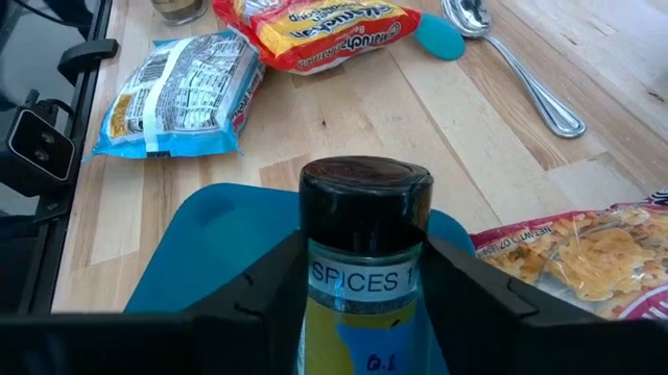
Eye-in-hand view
Checking the spot at pixel (196, 206) against the spot at pixel (96, 100), the one with less depth is the spot at pixel (196, 206).
Judging by eye, the spice jar at (365, 234) is 9.0cm from the camera.
The blue plate at (209, 234) and the spice jar at (365, 234) are 15.4cm apart.
The range from the camera to the blue plate at (209, 234) is 21.5cm.
The range from the camera to the spot at pixel (47, 121) is 26.2cm.
Measured in 3D, the distance from the spot at pixel (463, 304) to the spot at pixel (572, 234) is 11.3cm.
Between the spot at pixel (463, 304) and the spot at pixel (330, 117), the object deeper in the scene is the spot at pixel (330, 117).
